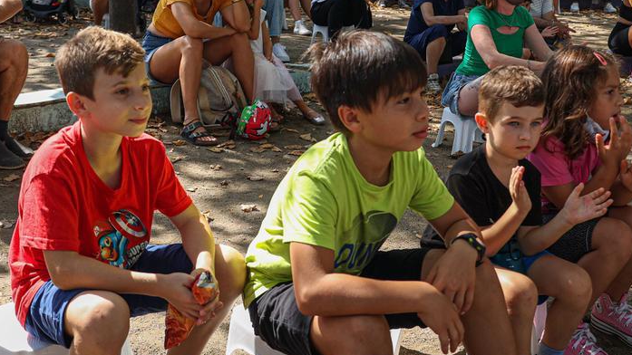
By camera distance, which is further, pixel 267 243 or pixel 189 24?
pixel 189 24

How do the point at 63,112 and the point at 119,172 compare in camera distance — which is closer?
the point at 119,172

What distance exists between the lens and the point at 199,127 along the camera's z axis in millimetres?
6313

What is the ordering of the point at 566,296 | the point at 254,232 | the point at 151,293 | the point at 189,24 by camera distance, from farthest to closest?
the point at 189,24
the point at 254,232
the point at 566,296
the point at 151,293

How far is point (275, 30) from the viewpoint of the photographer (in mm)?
9383

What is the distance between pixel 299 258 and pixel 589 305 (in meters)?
1.30

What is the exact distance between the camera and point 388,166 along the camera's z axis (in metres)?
2.68

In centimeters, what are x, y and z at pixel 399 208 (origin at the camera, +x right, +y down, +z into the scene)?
(26, 10, 269)

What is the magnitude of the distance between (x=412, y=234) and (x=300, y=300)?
247 centimetres

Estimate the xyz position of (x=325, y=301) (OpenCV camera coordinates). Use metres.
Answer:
(0.03, 0.34, 2.34)

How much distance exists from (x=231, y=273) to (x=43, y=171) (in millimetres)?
677

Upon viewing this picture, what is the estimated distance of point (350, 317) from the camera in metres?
2.36

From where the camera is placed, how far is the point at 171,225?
476cm

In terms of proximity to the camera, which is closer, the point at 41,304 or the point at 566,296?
the point at 41,304

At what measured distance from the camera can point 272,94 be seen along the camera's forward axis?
22.3 feet

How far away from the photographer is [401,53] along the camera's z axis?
2.50 metres

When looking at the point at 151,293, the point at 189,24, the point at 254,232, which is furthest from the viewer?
the point at 189,24

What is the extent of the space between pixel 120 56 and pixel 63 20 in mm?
9852

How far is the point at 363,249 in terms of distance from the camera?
8.75 feet

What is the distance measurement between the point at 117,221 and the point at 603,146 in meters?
1.80

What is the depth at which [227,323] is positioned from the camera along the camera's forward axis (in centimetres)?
375

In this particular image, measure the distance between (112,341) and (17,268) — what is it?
475 mm

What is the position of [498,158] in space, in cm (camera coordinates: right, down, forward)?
(64, -7, 297)
